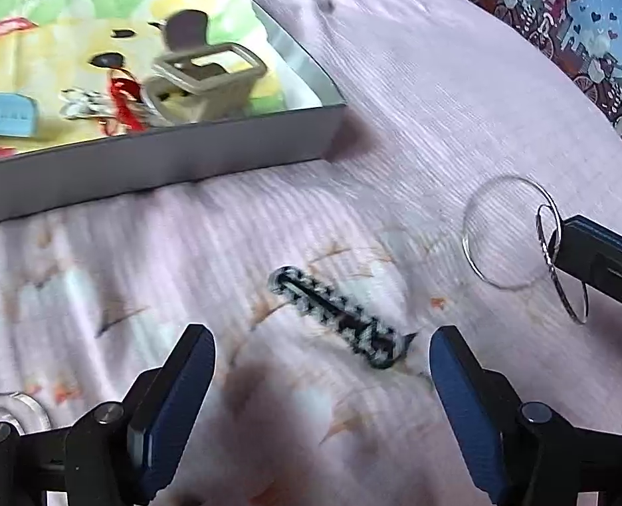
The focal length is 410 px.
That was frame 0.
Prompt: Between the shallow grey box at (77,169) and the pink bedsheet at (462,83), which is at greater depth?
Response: The pink bedsheet.

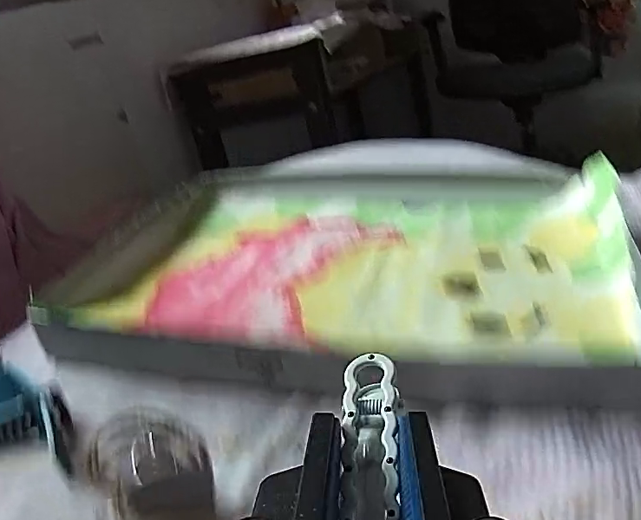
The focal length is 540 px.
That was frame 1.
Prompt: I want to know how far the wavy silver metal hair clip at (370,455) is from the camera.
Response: 107 mm.

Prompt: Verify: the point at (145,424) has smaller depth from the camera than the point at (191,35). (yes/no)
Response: Yes.

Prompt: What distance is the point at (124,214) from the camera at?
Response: 979 mm.

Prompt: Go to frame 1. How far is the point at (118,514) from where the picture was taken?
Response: 161 mm.

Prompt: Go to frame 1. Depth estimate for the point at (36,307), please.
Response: 291 mm.

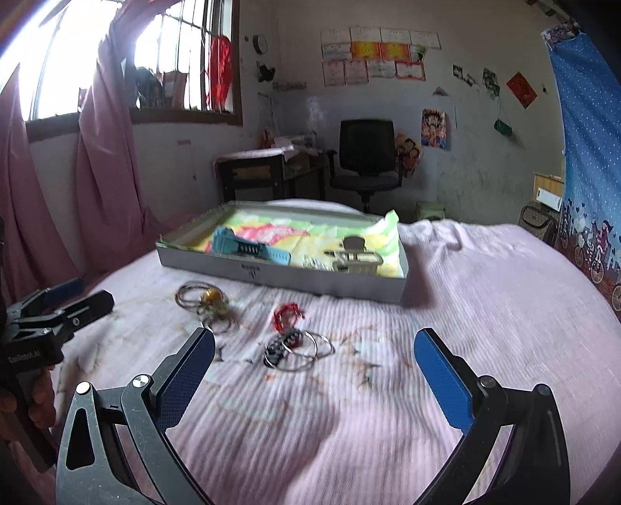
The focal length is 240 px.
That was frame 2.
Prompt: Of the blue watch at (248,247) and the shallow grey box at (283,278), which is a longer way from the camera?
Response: The blue watch.

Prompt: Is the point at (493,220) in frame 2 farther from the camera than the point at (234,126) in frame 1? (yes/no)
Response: Yes.

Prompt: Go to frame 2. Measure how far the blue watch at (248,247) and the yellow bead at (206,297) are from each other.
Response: 114 mm.

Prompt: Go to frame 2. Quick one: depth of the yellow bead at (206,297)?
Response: 223 mm.

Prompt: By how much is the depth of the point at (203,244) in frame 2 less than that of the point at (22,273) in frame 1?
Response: 354 mm.

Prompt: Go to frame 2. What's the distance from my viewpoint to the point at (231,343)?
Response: 193 mm.

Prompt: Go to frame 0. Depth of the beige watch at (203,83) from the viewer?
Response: 167 mm.

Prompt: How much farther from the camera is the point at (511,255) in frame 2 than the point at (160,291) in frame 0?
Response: 234 mm.

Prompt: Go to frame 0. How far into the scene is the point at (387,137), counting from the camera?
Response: 253 mm.

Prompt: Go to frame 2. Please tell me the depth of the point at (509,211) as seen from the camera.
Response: 1769 mm.

